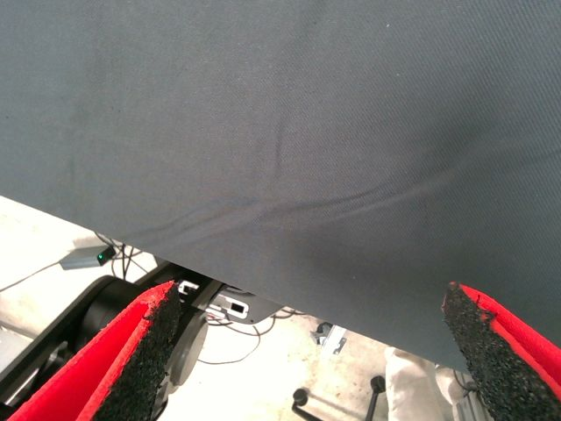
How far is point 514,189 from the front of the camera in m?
0.14

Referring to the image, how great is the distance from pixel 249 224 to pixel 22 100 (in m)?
0.14

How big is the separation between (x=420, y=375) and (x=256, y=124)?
1242mm

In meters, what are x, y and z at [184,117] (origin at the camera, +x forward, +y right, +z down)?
(0.167, -0.049, -0.049)

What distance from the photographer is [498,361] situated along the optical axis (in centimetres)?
7.3

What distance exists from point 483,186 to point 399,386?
114.8cm

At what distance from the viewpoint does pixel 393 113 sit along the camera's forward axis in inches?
5.68

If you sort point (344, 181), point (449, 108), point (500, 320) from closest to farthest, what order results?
point (500, 320)
point (449, 108)
point (344, 181)

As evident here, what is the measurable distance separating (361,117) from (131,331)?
122mm

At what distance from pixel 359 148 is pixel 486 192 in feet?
0.19

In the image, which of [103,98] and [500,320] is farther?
[103,98]

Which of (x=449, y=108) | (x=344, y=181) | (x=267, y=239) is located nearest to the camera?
(x=449, y=108)

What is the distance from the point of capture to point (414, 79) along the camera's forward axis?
0.14m

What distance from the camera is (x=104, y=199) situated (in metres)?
0.20

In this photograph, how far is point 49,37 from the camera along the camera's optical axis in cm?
16.4

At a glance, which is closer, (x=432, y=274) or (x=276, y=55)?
(x=276, y=55)

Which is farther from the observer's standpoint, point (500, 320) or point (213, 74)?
point (213, 74)

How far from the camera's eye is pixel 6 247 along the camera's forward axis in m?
1.69

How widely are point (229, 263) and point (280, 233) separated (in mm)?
39

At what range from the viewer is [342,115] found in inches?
5.90

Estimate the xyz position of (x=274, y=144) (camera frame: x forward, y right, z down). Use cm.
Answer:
(16.3, -0.4, -3.5)

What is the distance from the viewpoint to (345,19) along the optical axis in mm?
134

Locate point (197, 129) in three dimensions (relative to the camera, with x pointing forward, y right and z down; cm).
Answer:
(16.8, -4.2, -4.4)
